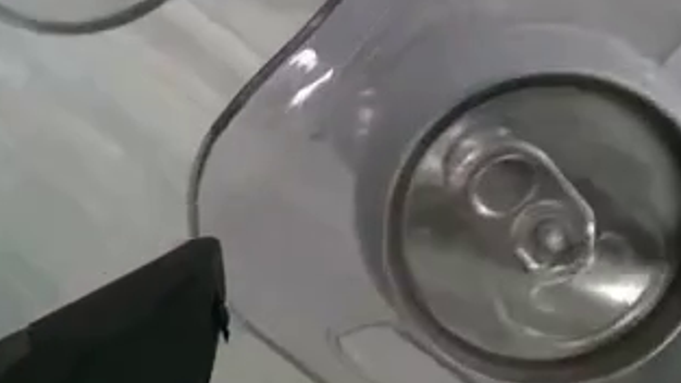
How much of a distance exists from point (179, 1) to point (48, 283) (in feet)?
0.39

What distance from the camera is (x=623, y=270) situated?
0.12 meters

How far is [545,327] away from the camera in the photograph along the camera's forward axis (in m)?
0.12

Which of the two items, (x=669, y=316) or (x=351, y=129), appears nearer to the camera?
(x=669, y=316)

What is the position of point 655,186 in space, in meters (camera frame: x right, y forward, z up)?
(0.055, 0.119, 0.001)

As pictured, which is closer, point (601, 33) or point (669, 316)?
point (669, 316)

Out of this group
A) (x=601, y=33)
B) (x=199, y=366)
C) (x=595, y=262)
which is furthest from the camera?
(x=601, y=33)

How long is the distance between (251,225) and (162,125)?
48 millimetres

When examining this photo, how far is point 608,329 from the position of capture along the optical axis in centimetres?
12.3

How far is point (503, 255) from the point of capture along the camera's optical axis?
12.4 centimetres

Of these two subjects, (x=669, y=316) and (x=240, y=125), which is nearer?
(x=669, y=316)

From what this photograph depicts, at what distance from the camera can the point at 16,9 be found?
249mm

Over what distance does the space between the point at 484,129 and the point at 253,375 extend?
188mm

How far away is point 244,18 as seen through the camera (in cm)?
24.2

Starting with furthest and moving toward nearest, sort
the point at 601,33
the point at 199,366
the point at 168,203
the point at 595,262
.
the point at 168,203
the point at 601,33
the point at 595,262
the point at 199,366

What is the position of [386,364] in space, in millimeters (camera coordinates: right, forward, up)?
(18, 276, -66)

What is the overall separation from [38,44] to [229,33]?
0.221 ft

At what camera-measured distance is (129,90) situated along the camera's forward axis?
0.25 metres

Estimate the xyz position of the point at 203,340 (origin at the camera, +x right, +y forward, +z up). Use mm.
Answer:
(-19, 103, -21)

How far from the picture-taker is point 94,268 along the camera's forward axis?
274mm

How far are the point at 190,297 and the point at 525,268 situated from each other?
0.06 metres

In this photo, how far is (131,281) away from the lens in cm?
9.3

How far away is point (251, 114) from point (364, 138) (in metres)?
0.04
